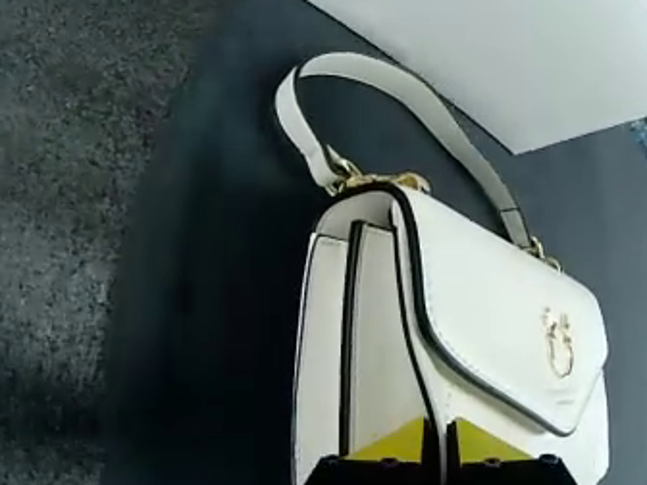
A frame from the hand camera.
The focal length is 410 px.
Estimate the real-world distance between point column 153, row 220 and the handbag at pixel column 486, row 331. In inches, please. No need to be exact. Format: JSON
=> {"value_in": 5}
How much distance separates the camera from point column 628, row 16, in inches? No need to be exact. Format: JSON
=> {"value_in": 6}
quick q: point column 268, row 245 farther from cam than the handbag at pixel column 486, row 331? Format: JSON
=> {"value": true}
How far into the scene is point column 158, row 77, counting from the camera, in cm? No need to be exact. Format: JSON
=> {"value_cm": 15}
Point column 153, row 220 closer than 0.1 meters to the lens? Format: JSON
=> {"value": false}
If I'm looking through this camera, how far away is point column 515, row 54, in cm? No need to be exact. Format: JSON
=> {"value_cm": 20}
